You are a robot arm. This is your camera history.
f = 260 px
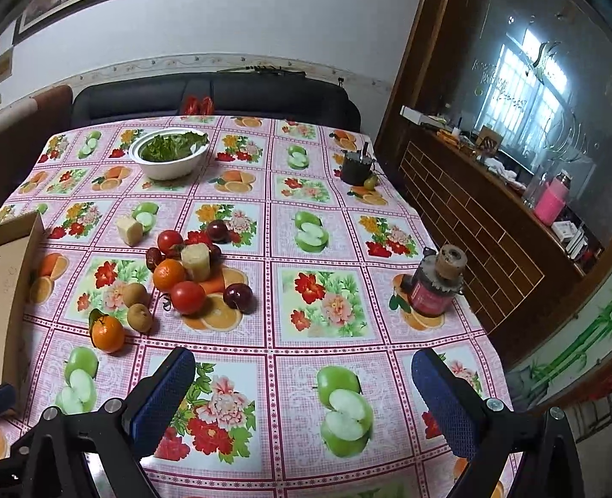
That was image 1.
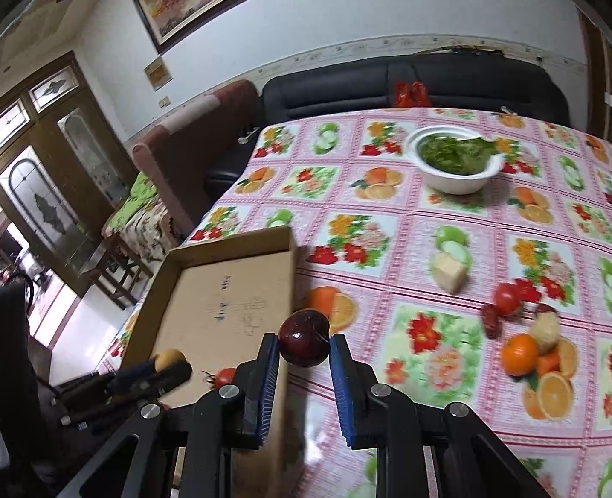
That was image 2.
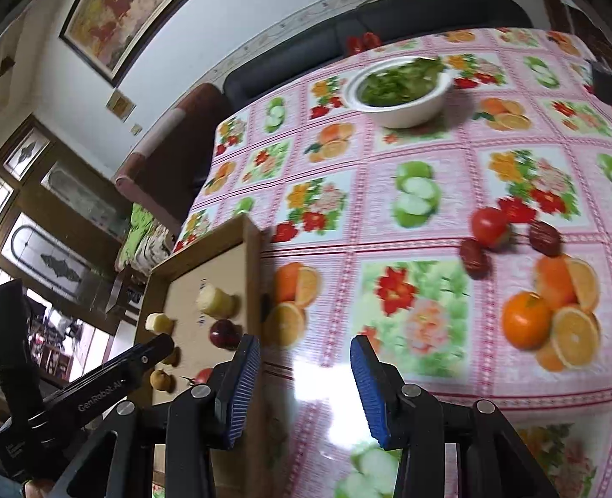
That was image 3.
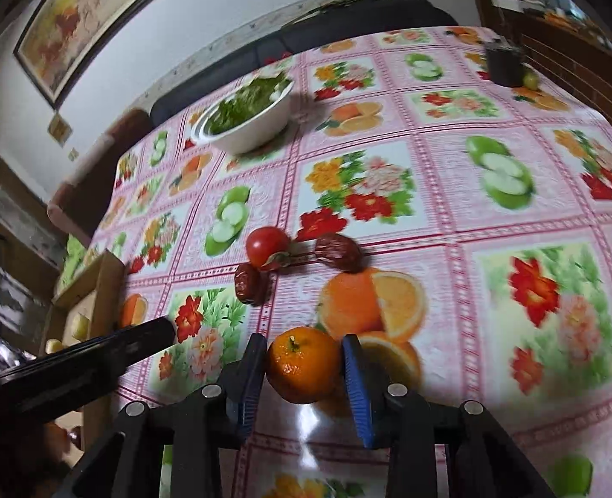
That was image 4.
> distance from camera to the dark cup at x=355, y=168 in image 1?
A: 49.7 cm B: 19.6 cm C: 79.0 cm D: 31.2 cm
A
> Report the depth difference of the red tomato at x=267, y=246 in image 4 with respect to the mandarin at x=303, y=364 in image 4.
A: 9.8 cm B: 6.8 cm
B
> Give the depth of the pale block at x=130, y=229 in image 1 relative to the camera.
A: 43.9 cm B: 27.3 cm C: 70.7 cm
B
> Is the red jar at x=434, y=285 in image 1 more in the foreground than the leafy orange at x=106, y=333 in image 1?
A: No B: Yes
A
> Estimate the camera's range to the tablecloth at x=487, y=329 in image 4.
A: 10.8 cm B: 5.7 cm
A
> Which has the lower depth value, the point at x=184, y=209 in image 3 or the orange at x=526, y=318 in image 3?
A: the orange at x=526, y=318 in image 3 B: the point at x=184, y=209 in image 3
A
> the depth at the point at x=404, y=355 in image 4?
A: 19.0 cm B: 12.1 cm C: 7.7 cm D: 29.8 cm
B
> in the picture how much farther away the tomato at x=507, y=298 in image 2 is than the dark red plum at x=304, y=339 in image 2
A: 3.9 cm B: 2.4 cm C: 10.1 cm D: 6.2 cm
D
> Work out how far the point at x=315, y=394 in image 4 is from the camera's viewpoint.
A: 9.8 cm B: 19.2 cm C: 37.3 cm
A
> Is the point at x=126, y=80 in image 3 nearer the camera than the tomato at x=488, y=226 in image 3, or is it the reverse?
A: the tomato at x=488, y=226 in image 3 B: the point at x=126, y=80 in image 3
A
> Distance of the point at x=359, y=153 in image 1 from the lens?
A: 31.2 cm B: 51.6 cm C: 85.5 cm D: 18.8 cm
B
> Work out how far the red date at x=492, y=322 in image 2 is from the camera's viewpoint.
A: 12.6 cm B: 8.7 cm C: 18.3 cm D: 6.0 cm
C
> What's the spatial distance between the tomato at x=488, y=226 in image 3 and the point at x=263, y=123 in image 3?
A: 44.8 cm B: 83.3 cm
A
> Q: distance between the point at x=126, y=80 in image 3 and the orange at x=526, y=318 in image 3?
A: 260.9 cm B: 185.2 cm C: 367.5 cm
A
